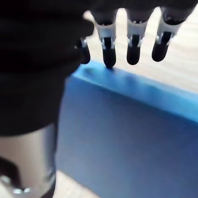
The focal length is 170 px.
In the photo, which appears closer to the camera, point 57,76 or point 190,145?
point 57,76

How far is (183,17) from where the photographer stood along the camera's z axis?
0.111 metres

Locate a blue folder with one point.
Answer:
[153, 155]

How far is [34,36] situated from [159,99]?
0.309 feet

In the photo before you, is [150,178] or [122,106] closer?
[122,106]

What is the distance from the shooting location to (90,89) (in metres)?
0.141

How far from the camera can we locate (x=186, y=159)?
0.406ft

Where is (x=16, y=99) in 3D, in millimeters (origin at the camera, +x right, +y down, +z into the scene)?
(-27, 0, 56)

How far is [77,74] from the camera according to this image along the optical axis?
0.473ft

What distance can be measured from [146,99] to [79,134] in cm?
9.5

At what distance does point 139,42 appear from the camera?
0.163 m

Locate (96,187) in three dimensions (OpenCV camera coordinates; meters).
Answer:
(-0.003, 0.123, 0.234)

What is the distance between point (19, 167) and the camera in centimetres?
7.1

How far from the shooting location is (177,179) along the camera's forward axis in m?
0.142

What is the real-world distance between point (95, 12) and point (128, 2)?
0.038 meters

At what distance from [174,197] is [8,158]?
156mm

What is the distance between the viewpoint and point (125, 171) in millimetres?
178

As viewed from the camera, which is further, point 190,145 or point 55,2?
point 190,145
